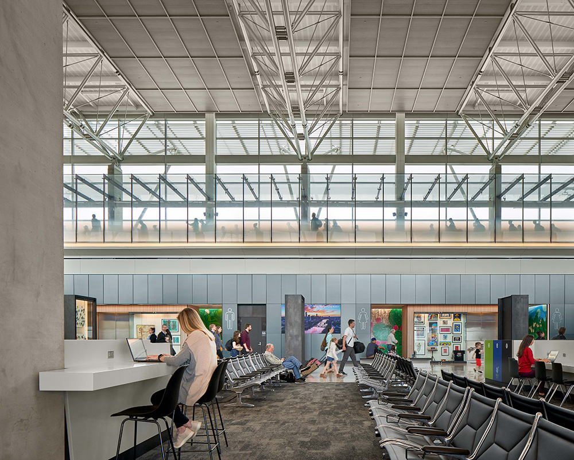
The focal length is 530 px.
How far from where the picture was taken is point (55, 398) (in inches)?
170

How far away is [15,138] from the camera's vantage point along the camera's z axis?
4035mm

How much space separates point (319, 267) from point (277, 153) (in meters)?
5.38

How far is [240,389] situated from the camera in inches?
396

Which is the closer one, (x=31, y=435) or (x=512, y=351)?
(x=31, y=435)

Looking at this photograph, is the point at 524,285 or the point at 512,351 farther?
the point at 524,285

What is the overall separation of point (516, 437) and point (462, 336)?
21.2m

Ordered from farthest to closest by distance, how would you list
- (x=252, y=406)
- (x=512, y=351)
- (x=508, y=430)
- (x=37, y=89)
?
(x=512, y=351)
(x=252, y=406)
(x=37, y=89)
(x=508, y=430)

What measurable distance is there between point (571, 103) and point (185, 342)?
20524 millimetres

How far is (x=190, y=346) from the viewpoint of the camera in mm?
5613

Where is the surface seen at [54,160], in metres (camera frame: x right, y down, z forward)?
(-1.99, -0.60, 4.55)

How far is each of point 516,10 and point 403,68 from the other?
14.3 feet

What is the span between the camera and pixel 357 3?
14.1 metres

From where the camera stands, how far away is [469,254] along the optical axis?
61.8 feet

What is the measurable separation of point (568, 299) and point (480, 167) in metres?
6.73

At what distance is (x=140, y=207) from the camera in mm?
17391

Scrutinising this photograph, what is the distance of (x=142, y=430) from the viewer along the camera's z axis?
619cm

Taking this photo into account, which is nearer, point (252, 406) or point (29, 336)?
point (29, 336)

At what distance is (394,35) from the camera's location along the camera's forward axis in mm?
15664

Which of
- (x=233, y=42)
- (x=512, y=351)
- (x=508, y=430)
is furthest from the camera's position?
(x=233, y=42)

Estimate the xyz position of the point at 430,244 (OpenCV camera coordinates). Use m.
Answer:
(4.67, 0.47, 17.23)

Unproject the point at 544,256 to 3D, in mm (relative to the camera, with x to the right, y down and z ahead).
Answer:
(9785, 1025, 20156)

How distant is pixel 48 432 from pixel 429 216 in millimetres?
14904
